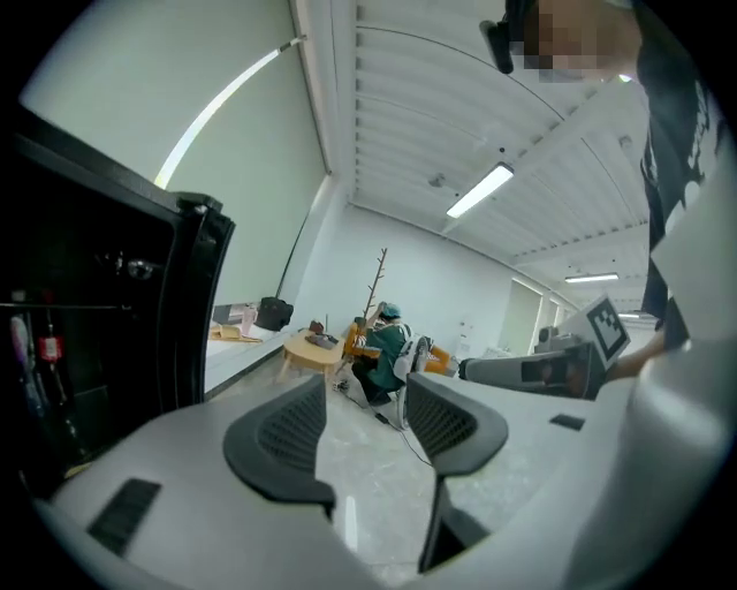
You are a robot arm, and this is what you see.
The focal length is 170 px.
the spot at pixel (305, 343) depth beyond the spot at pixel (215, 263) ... 4ft
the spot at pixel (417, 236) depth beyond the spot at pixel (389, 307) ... 5ft
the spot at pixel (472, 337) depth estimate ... 10ft
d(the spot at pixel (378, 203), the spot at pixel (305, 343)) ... 10ft
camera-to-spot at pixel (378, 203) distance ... 11ft
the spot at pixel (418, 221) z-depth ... 11ft
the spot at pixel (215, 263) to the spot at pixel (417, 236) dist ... 12ft
